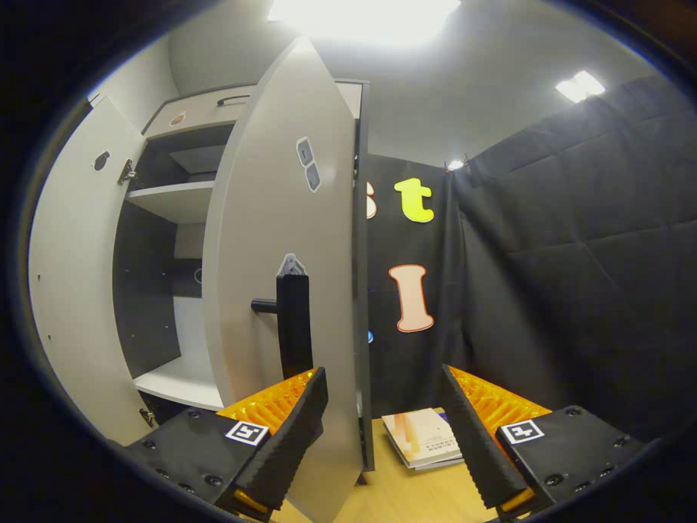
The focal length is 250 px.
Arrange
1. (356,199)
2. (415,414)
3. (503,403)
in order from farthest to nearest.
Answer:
(415,414) → (356,199) → (503,403)

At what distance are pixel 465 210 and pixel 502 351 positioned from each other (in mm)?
787

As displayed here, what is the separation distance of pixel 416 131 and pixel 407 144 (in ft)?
0.390

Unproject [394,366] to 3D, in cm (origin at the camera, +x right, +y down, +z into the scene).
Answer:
(17.8, 48.3, 88.3)

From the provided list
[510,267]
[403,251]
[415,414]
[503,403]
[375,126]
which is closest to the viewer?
[503,403]

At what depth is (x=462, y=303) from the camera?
1012 mm

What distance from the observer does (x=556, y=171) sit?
580 millimetres

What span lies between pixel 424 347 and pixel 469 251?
54.7 centimetres

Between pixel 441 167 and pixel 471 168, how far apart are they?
257 mm

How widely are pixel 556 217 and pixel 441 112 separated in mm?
1056

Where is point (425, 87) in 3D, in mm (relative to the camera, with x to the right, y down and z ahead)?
(419, -1231, 1063)

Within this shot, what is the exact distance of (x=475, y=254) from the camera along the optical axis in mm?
1003

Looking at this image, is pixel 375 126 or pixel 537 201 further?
pixel 375 126

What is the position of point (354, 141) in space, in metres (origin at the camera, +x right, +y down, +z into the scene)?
(0.004, -0.252, 0.395)

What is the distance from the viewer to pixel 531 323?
0.666 metres

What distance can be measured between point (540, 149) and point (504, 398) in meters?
1.058

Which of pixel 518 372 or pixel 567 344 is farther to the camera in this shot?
pixel 518 372

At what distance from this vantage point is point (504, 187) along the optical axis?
845 mm

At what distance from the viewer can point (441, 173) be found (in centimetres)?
123.4

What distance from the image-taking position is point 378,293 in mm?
941

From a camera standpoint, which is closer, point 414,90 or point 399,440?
point 399,440

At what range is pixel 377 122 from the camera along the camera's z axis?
1.161 m

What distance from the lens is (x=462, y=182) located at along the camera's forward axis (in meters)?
1.122
